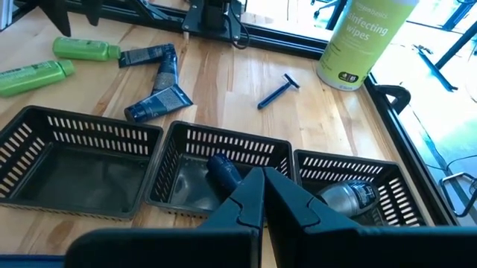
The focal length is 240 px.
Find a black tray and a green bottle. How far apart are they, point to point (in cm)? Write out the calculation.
Black tray: at (77, 163), depth ~ 29.1 cm
Green bottle: at (22, 79), depth ~ 33.1 cm
Gap across the image ~ 15.2 cm
Depth gap = 33.1 - 29.1 = 4.0 cm
Distance = sqrt(gap across the image**2 + depth gap**2) = sqrt(15.2**2 + 4.0**2) = 15.7 cm
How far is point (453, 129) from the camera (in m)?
2.03
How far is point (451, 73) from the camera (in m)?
2.75
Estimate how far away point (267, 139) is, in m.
0.31
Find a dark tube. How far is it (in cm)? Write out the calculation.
Pixel: (169, 100)
Edges: (125, 116), (185, 93)
Size in the image = sqrt((185 - 125)**2 + (116 - 93)**2) = 64 px
Real size ~ 9.8 cm
Depth = focal length * real size / size in the image = 240 * 9.8 / 64 = 36.8 cm
